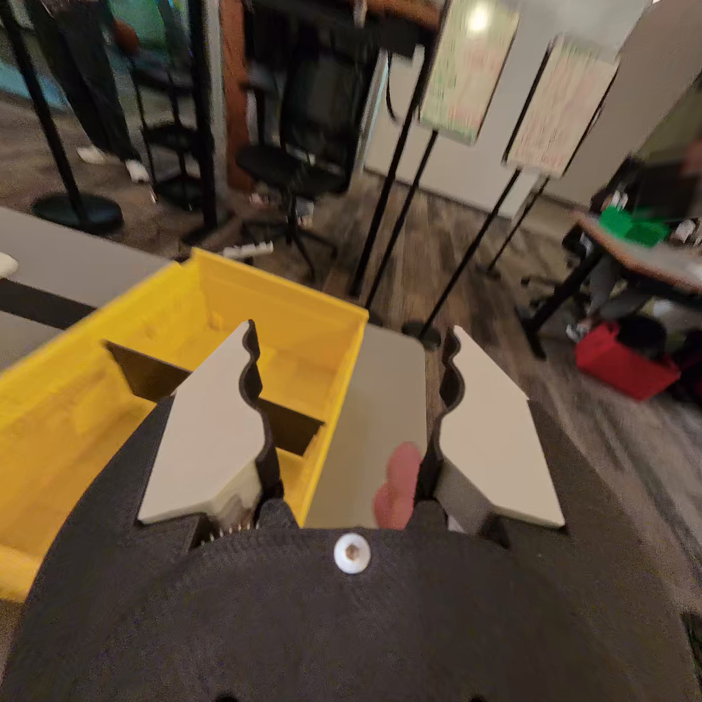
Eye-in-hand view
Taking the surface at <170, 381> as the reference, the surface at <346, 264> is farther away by 73 inches.
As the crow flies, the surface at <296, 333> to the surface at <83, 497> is 13 inches.
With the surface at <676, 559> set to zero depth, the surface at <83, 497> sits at -44 inches.
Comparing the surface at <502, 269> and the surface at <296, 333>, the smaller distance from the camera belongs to the surface at <296, 333>.
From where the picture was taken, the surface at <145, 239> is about 67 inches away.
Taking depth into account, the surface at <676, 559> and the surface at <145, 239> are 115 inches apart.
